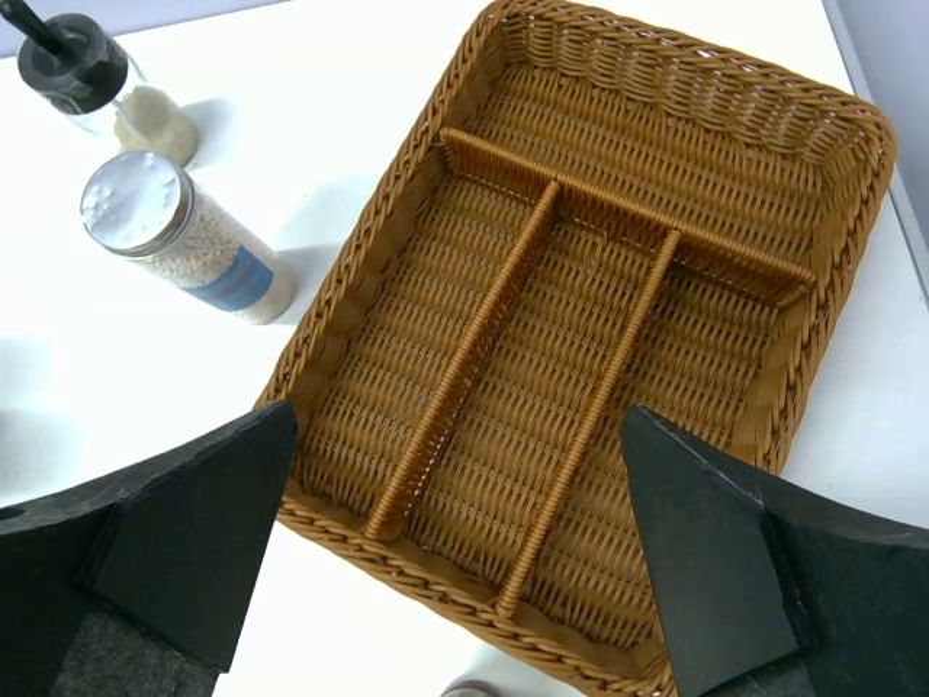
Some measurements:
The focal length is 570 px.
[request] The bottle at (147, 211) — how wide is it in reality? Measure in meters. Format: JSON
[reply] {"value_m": 0.053}
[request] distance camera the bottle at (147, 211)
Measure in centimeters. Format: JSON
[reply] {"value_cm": 29.2}
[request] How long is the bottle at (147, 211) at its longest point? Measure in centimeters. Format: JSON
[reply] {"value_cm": 15.1}
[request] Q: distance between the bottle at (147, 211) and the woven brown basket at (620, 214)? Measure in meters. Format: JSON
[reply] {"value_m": 0.277}
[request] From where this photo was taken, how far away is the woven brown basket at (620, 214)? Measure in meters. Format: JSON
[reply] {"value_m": 0.373}
